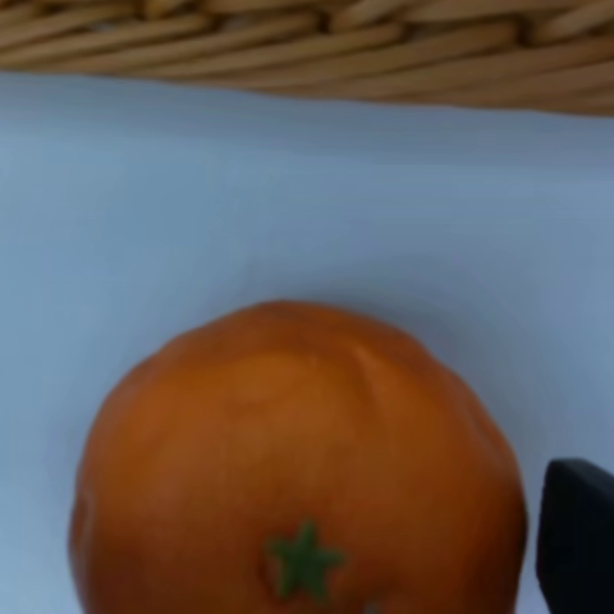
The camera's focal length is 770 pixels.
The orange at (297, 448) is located 18 mm from the end effector's fingertips.
